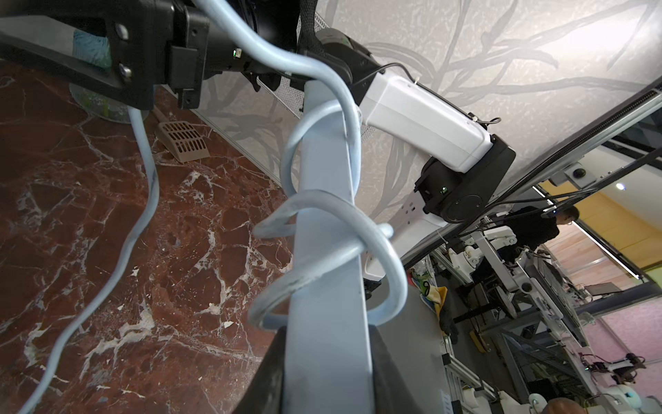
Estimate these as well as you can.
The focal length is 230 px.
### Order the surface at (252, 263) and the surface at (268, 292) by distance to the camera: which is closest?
From the camera's viewpoint, the closer of the surface at (252, 263) and the surface at (268, 292) is the surface at (268, 292).

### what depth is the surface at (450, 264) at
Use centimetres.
The scene depth at the surface at (450, 264) is 129.5 cm.

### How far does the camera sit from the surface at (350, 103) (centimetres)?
The estimated depth of the surface at (350, 103) from the camera is 12.1 cm.

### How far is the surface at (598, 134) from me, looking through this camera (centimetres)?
The z-distance from the camera to the surface at (598, 134) is 56.2 cm.

